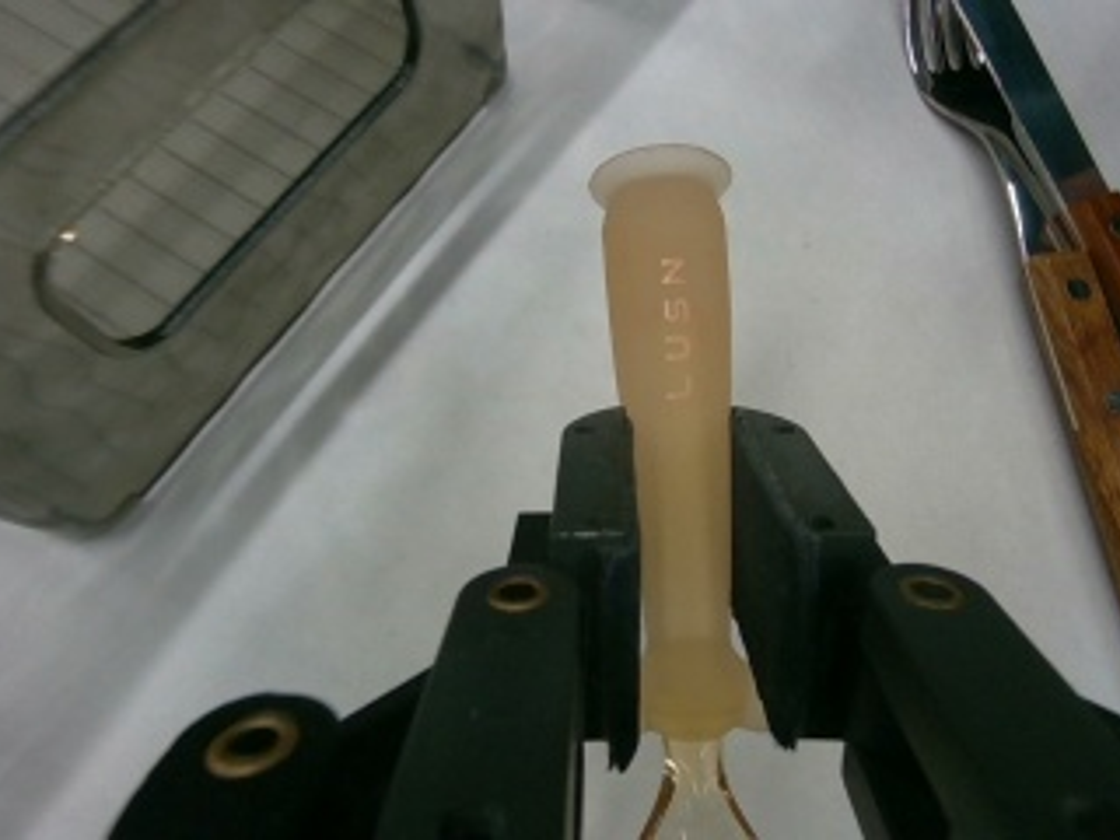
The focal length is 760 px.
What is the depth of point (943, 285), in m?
0.183
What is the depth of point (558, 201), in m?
0.186
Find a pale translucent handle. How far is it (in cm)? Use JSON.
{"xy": [659, 183], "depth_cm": 9.3}
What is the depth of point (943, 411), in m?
0.171
